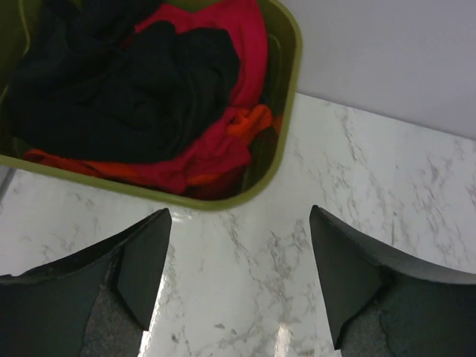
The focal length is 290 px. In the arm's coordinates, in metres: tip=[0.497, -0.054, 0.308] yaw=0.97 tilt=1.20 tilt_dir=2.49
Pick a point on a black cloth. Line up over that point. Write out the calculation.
Black cloth: at (90, 98)
Going straight down, the gripper lands at: (218, 254)
Gap right in the picture ~ -0.150 m
Gap up in the picture ~ 0.157 m
Picture right, in the arm's axes = (cos(yaw), sin(yaw)) = (cos(0.97), sin(0.97)) = (0.565, 0.825)
Picture up, in the arm's axes = (-sin(yaw), cos(yaw)) = (-0.825, 0.565)
Move = gap right * picture right + gap up * picture up = -0.150 * (0.565, 0.825) + 0.157 * (-0.825, 0.565) = (-0.214, -0.035) m
New position = tip + move = (0.497, -0.054) + (-0.214, -0.035) = (0.283, -0.089) m
Length of the move = sqrt((-0.214)**2 + (-0.035)**2) = 0.217 m
Lined up before the move (within 0.02 m)? 0.217 >= 0.02, so no
